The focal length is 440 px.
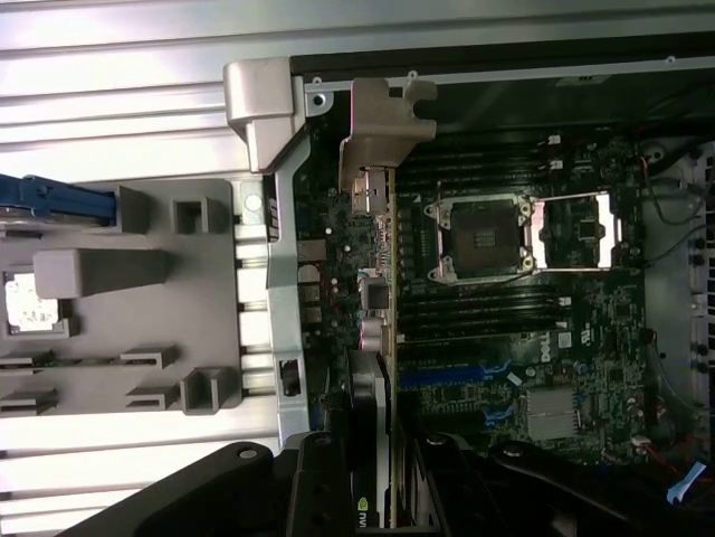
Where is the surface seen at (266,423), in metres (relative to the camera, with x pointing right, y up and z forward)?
(-0.084, -0.139, 0.408)

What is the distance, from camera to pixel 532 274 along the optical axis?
1.261 feet

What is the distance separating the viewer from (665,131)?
1.296 feet

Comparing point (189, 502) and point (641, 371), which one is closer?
point (189, 502)

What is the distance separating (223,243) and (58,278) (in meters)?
0.157

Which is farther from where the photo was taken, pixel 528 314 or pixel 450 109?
pixel 528 314

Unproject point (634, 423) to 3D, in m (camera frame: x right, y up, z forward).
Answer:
(0.254, -0.136, 0.397)

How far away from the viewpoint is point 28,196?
0.253m

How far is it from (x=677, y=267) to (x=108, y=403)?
1.770ft

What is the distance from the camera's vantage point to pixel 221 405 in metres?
0.372

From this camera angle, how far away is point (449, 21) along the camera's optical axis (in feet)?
1.275

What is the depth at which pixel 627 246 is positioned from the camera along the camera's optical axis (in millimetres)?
379

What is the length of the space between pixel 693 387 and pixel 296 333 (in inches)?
15.63

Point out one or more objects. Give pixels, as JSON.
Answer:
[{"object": "silver bracket", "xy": [381, 119]}]

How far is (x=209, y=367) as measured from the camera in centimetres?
39.8

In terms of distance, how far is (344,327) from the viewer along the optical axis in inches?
15.20

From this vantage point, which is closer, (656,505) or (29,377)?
(656,505)

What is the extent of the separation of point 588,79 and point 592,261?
184 millimetres
